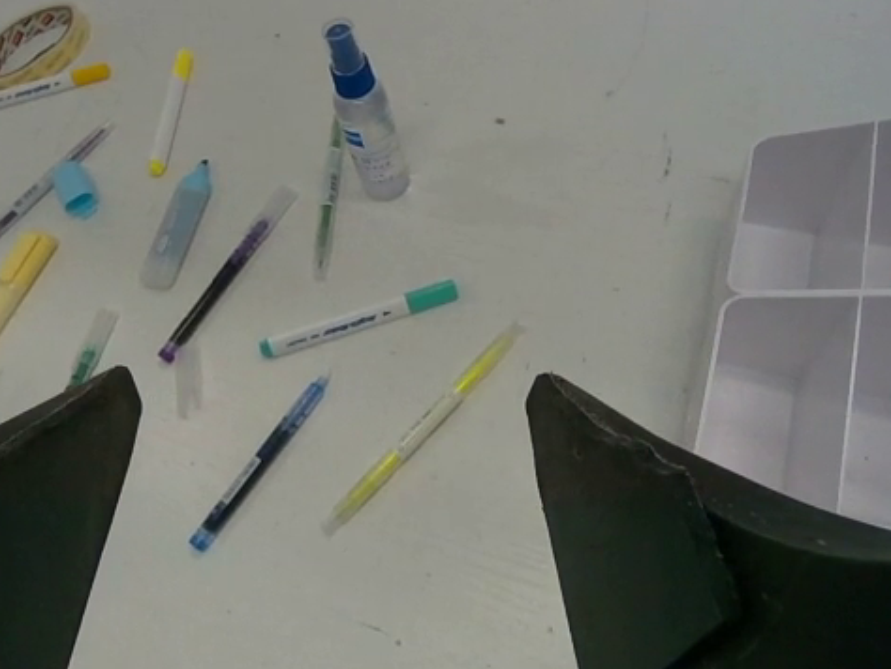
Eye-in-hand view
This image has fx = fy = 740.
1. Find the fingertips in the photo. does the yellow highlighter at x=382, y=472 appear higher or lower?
In the photo, the yellow highlighter at x=382, y=472 appears lower than the fingertips.
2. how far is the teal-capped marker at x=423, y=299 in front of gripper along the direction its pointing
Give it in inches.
The remaining forward travel before the fingers are even with the teal-capped marker at x=423, y=299 is 7.8 in.
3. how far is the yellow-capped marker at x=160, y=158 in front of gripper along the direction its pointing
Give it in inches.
The remaining forward travel before the fingers are even with the yellow-capped marker at x=160, y=158 is 13.6 in.
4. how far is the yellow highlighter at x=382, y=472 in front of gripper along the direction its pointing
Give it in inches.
The remaining forward travel before the fingers are even with the yellow highlighter at x=382, y=472 is 3.9 in.
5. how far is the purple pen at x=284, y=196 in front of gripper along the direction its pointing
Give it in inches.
The remaining forward travel before the fingers are even with the purple pen at x=284, y=196 is 11.6 in.
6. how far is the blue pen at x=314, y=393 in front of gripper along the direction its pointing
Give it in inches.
The remaining forward travel before the fingers are even with the blue pen at x=314, y=393 is 5.8 in.
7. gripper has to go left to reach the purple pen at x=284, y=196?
yes
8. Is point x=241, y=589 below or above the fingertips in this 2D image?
In the 2D image, point x=241, y=589 is below the fingertips.
